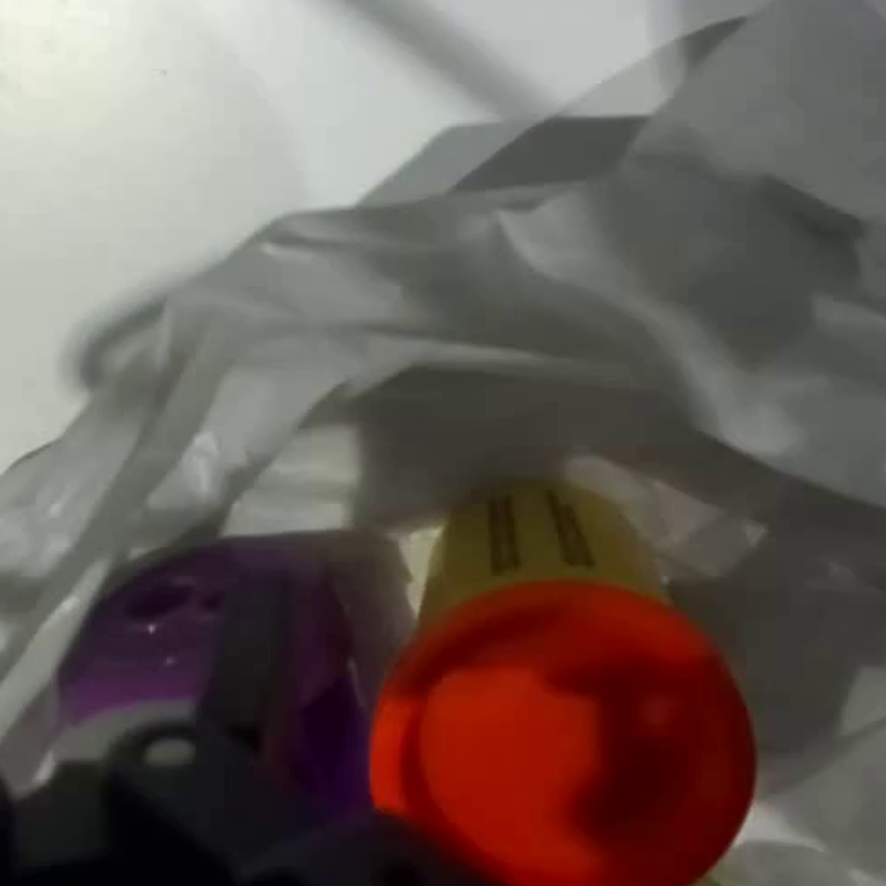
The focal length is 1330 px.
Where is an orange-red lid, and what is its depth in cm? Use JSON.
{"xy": [564, 727], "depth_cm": 17.6}
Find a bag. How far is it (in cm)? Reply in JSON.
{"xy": [756, 334], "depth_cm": 14.5}
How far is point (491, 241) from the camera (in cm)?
14.2
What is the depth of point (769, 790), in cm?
23.4
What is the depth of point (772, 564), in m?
0.21
